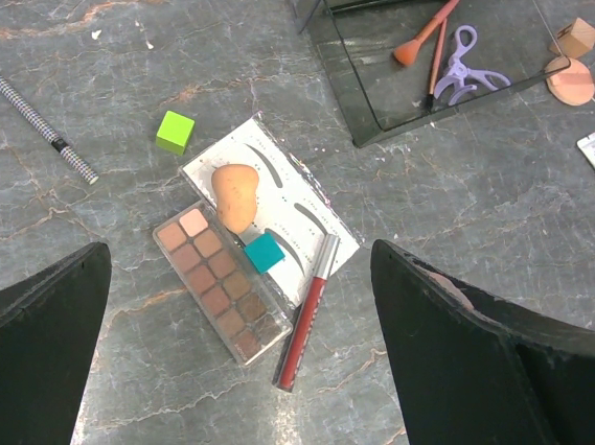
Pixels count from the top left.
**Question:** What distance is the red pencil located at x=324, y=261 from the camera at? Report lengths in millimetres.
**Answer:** The red pencil located at x=324, y=261 is at a depth of 381 millimetres.

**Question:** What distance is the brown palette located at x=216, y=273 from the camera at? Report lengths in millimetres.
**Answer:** The brown palette located at x=216, y=273 is at a depth of 366 millimetres.

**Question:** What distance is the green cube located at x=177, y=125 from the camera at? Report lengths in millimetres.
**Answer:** The green cube located at x=177, y=125 is at a depth of 369 millimetres.

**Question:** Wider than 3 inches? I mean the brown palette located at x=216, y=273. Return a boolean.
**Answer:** false

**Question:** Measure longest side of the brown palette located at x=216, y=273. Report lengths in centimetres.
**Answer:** Along its longest axis, the brown palette located at x=216, y=273 measures 12.7 centimetres.

